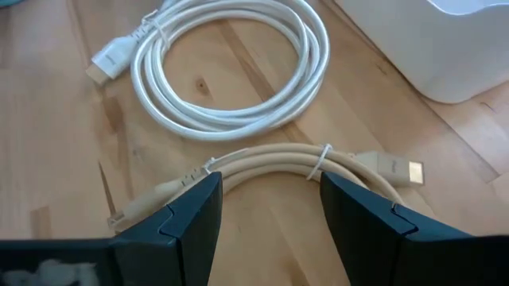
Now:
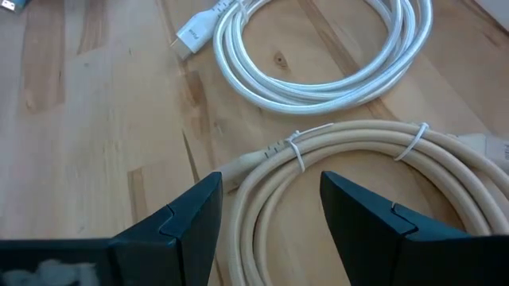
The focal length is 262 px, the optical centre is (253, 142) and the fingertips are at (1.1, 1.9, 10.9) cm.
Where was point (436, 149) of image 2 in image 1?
[337, 168]
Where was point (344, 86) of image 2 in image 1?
[260, 112]
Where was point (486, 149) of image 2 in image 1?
[378, 165]
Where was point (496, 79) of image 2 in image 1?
[386, 103]
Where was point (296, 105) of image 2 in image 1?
[215, 131]
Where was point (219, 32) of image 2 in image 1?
[138, 59]
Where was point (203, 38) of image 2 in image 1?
[122, 63]
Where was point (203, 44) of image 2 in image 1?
[122, 70]
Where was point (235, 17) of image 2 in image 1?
[155, 44]
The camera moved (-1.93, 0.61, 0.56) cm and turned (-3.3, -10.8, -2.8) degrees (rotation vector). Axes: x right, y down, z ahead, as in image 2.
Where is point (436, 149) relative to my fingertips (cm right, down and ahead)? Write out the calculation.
Match in image 1: (337, 168)
Lens distortion: small
With the camera's turn undone = (337, 168) rotated by (3.3, 10.8, 2.8) degrees = (394, 160)
Disparity in x = 394 - 436 = -42 px
Pixels from centre = 394 - 253 = 141 px
Depth = (focal length × move right - pixels from centre × move ahead) / disparity = (262 × (-1.93) - 141 × 0.56) / (-42) = (-505.66 - 78.96) / (-42) = -584.62 / (-42) = 13.9 cm
Right of the camera ≈ 9.9 cm
Down from the camera ≈ 0.4 cm
Offset = (right, down, depth) - fingertips = (9.9, 0.4, 13.9) - (1.1, 1.9, 10.9) = (8.8, -1.5, 3.0) cm
Between the fingers? no
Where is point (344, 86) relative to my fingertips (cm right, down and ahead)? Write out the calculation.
Match in image 1: (260, 112)
Lens distortion: small
With the camera's turn undone = (260, 112) rotated by (3.3, 10.8, 2.8) degrees = (312, 97)
Disparity in x = 312 - 344 = -32 px
Pixels from centre = 312 - 253 = 59 px
Depth = (focal length × move right - pixels from centre × move ahead) / disparity = (262 × (-1.93) - 59 × 0.56) / (-32) = (-505.66 - 33.04) / (-32) = -538.7 / (-32) = 16.8 cm
Right of the camera = (x - centre x) × depth / focal length = (344 - 253) × 16.8 / 262 = 5.8 cm
Down from the camera = (y - centre y) × depth / focal length = (86 - 142) × 16.8 / 262 = -3.6 cm
Offset = (right, down, depth) - fingertips = (5.8, -3.6, 16.8) - (1.1, 1.9, 10.9) = (4.7, -5.5, 5.9) cm
Between the fingers? no
